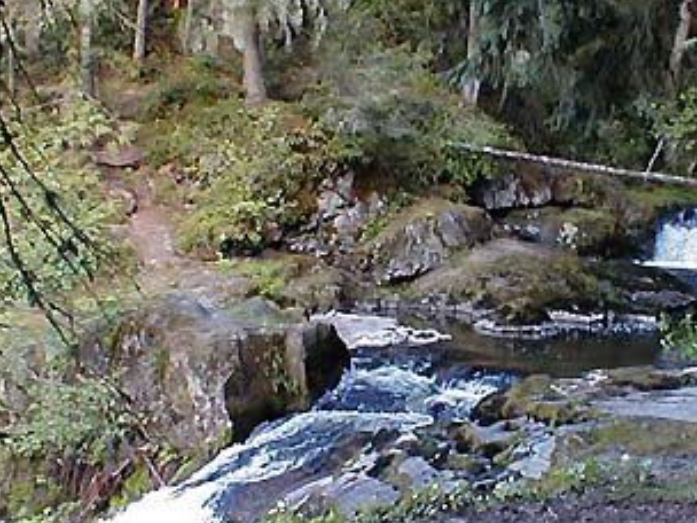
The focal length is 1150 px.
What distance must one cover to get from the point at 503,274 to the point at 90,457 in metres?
7.75

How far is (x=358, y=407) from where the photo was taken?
11843mm

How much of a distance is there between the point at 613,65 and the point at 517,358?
16.9 ft

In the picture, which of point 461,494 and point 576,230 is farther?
point 576,230

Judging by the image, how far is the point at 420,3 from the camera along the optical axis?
2478cm

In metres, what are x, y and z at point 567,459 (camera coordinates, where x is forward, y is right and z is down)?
(8.78, 1.70, 1.54)

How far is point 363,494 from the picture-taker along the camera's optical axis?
8640mm

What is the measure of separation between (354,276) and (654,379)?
733 centimetres

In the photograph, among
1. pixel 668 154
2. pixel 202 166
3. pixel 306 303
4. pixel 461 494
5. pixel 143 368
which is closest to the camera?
pixel 461 494

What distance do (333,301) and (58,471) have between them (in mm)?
6336

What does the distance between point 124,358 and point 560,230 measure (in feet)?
31.4

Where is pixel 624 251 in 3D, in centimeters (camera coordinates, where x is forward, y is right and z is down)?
(1898, 463, -18)

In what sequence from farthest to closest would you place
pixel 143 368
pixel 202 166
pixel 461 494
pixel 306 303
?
pixel 202 166 → pixel 306 303 → pixel 143 368 → pixel 461 494

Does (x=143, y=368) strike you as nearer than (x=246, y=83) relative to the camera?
Yes

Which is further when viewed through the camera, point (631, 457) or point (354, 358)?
point (354, 358)

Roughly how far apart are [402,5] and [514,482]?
17.7 metres

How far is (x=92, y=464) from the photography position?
34.9 feet

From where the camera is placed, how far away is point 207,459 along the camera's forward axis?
10.5 meters

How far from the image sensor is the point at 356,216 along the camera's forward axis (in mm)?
19008

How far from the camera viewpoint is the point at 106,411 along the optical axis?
419 inches

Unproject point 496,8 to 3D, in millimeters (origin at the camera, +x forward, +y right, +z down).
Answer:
(9075, 1170, -2002)

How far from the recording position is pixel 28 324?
12119 mm

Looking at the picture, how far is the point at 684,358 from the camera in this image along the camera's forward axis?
13.4m
